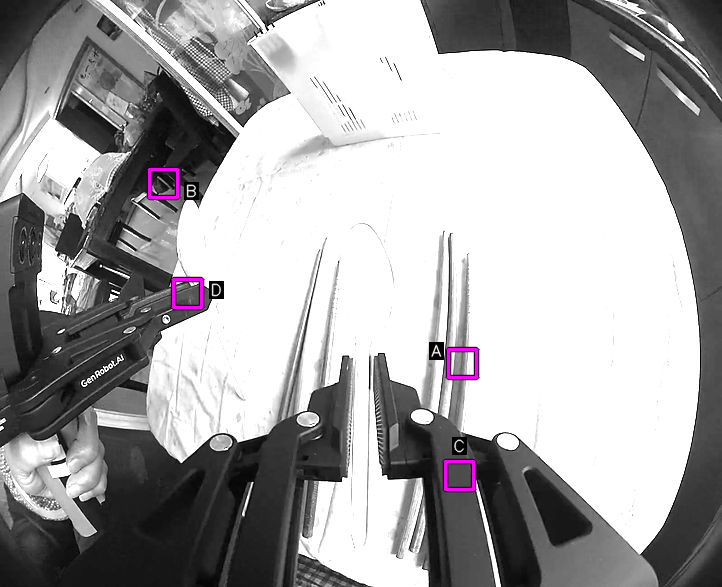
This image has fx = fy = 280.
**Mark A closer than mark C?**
No.

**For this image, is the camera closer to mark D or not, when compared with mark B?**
Yes.

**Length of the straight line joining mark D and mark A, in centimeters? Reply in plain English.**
Around 17.7cm, point to point.

